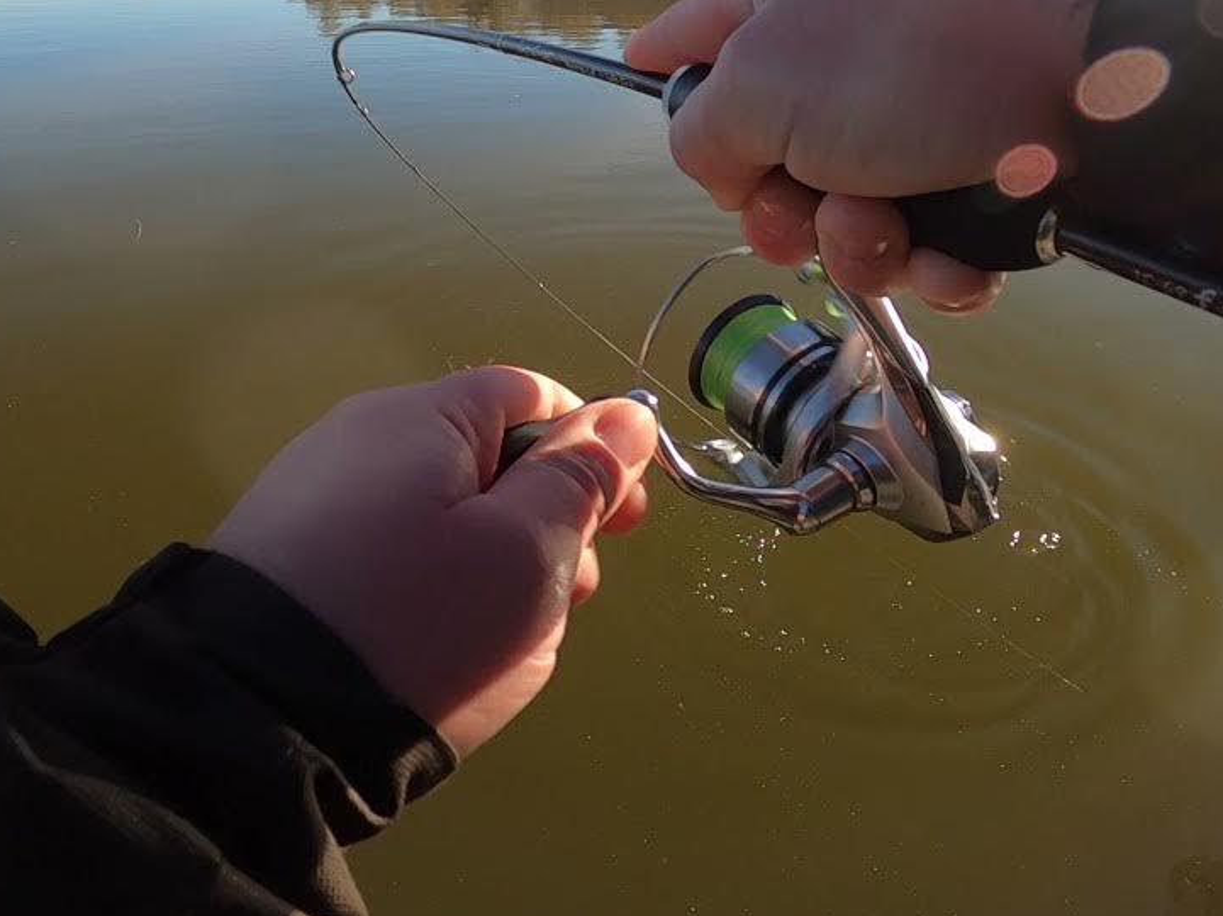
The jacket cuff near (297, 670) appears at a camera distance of 41.5 cm.
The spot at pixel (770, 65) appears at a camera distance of 57.6 cm.
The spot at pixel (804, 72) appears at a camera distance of 56.9 cm.
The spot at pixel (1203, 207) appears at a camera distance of 48.0 cm.
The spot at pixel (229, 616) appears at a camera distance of 41.6 cm.
